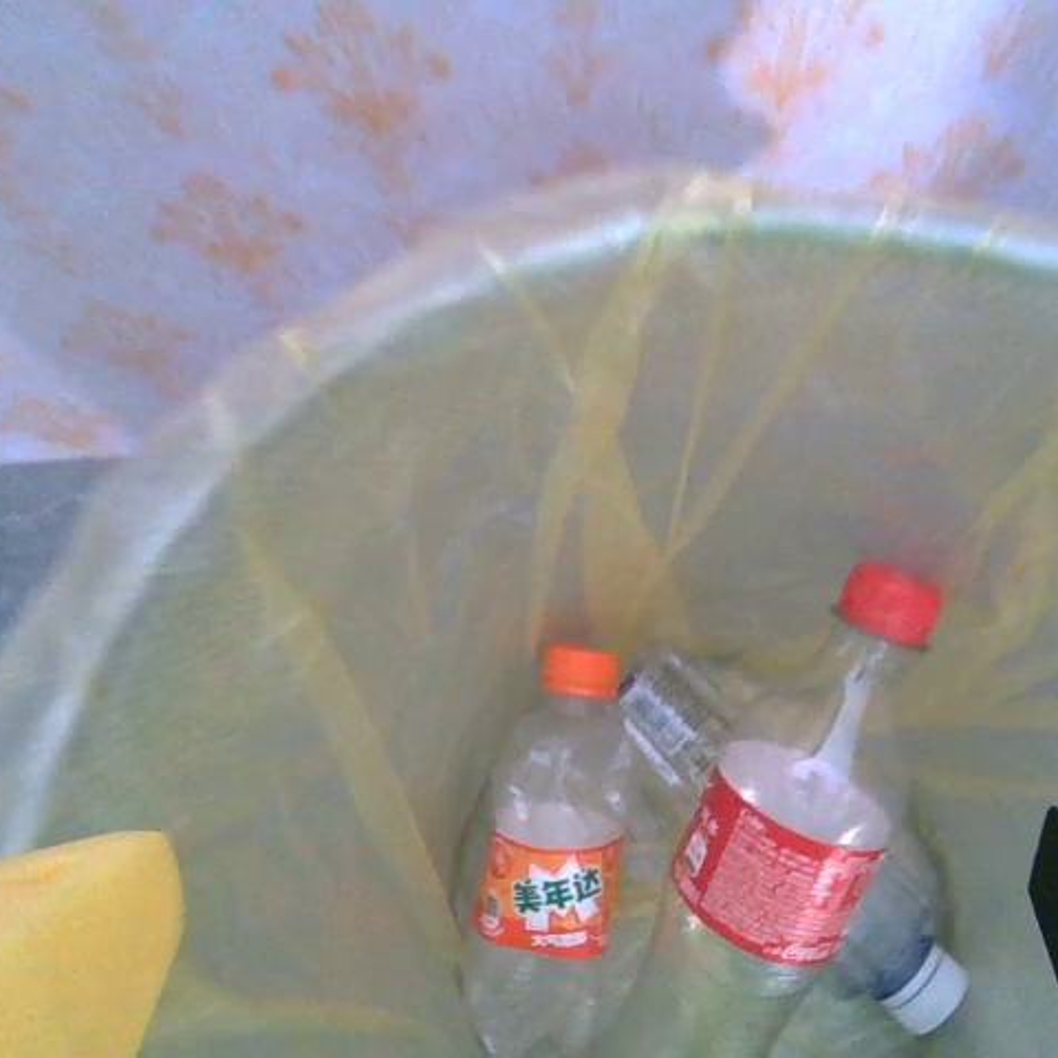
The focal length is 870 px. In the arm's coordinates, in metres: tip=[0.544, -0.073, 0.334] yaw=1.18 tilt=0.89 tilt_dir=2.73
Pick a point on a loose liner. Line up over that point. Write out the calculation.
Loose liner: at (340, 574)
Spot straight below the gripper: (595, 911)
Error right in the picture: about -0.058 m
Error up in the picture: about 0.068 m
Picture right, in the arm's axes = (cos(yaw), sin(yaw)) = (cos(1.18), sin(1.18)) = (0.381, 0.925)
Picture up, in the arm's axes = (-sin(yaw), cos(yaw)) = (-0.925, 0.381)
Move = error right * picture right + error up * picture up = -0.058 * (0.381, 0.925) + 0.068 * (-0.925, 0.381) = (-0.085, -0.028) m
Target = tip + move = (0.544, -0.073) + (-0.085, -0.028) = (0.459, -0.101) m
Length of the move = sqrt((-0.085)^2 + (-0.028)^2) = 0.089 m
Lined up before the move (within 0.02 m)? 0.089 >= 0.02, so no
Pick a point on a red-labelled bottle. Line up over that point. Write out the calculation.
Red-labelled bottle: at (790, 847)
Spot straight below the gripper: (595, 911)
Error right in the picture: about 0.060 m
Error up in the picture: about 0.016 m
Picture right, in the arm's axes = (cos(yaw), sin(yaw)) = (cos(1.18), sin(1.18)) = (0.381, 0.925)
Picture up, in the arm's axes = (-sin(yaw), cos(yaw)) = (-0.925, 0.381)
Move = error right * picture right + error up * picture up = 0.060 * (0.381, 0.925) + 0.016 * (-0.925, 0.381) = (0.008, 0.062) m
Target = tip + move = (0.544, -0.073) + (0.008, 0.062) = (0.552, -0.011) m
Length of the move = sqrt(0.008^2 + 0.062^2) = 0.063 m
Lined up before the move (within 0.02 m)? 0.063 >= 0.02, so no
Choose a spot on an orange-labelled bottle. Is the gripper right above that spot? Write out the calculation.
Orange-labelled bottle: at (552, 884)
Spot straight below the gripper: (595, 911)
Error right in the picture: about -0.016 m
Error up in the picture: about 0.009 m
Picture right, in the arm's axes = (cos(yaw), sin(yaw)) = (cos(1.18), sin(1.18)) = (0.381, 0.925)
Picture up, in the arm's axes = (-sin(yaw), cos(yaw)) = (-0.925, 0.381)
Move = error right * picture right + error up * picture up = -0.016 * (0.381, 0.925) + 0.009 * (-0.925, 0.381) = (-0.014, -0.011) m
Target = tip + move = (0.544, -0.073) + (-0.014, -0.011) = (0.530, -0.084) m
Length of the move = sqrt((-0.014)^2 + (-0.011)^2) = 0.018 m
Lined up (within 0.02 m)? 0.018 < 0.02, so yes
